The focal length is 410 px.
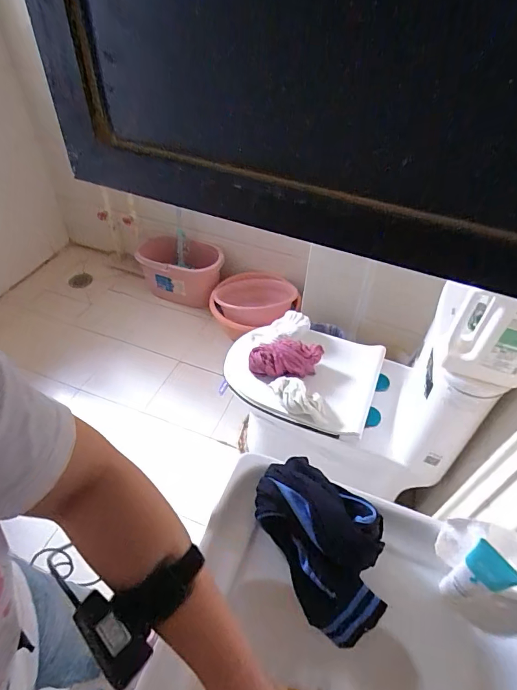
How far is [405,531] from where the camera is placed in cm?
64.8

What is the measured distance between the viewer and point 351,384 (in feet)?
4.16

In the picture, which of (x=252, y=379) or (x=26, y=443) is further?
(x=252, y=379)

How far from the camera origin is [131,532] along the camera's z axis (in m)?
0.37

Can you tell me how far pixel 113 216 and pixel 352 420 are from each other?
172.8cm

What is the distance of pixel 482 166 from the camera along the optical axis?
0.716 ft

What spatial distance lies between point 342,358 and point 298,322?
0.18 m

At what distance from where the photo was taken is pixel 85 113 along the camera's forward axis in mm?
381

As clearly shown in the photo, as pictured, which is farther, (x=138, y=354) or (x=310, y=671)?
(x=138, y=354)

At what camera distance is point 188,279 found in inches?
81.48

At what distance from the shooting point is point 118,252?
235.7 cm

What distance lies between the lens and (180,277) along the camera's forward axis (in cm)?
208.3

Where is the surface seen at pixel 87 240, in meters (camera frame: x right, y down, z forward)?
(-0.990, -0.603, 2.403)

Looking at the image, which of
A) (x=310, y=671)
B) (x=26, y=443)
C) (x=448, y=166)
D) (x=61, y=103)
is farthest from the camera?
(x=310, y=671)

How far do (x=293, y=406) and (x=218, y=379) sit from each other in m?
0.73

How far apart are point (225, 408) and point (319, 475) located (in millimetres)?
1139

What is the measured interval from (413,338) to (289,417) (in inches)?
33.94

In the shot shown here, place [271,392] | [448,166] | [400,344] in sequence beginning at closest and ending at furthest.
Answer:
[448,166] → [271,392] → [400,344]

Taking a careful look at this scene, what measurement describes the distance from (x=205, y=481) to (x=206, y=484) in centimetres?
1.3

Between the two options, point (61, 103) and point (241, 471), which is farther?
point (241, 471)

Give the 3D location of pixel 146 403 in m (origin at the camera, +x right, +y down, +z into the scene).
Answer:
(-0.492, 0.258, 1.825)

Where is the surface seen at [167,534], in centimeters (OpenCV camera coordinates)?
(-8.2, 17.1, 37.5)

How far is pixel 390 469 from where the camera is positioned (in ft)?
3.87
